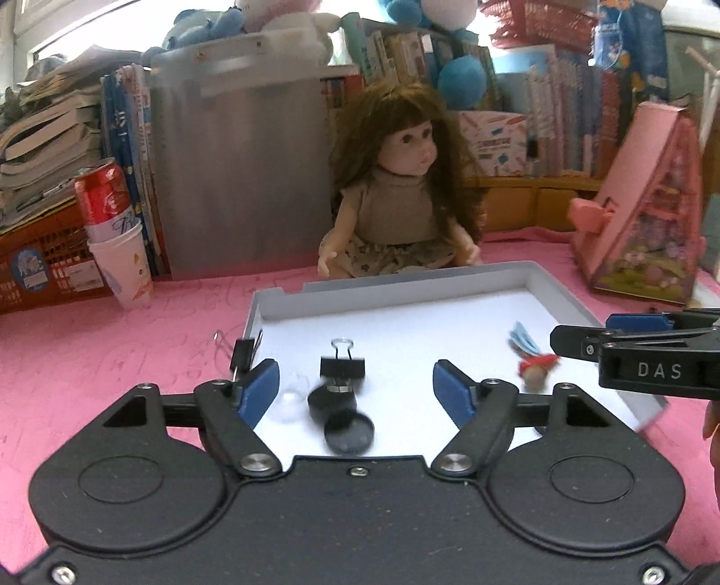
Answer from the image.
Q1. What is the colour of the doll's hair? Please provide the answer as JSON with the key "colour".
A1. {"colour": "brown"}

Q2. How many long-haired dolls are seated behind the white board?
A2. There is one long-haired doll seated there.

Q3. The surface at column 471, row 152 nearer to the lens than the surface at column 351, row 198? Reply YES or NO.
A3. NO.

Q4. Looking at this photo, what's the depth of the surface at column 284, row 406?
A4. Along the camera's viewing axis, the surface at column 284, row 406 is 23.3 cm out.

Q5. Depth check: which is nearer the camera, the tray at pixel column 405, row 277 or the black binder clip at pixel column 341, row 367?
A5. Of the tray at pixel column 405, row 277 and the black binder clip at pixel column 341, row 367, the shallower in depth is the black binder clip.

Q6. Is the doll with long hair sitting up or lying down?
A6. The doll is sitting up.

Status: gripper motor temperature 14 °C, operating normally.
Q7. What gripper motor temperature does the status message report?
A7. The reported gripper motor temperature is 14 °C.

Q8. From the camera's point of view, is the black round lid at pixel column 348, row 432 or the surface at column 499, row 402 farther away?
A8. Given the surface at column 499, row 402 and the black round lid at pixel column 348, row 432, the farther one from the lens is the black round lid at pixel column 348, row 432.

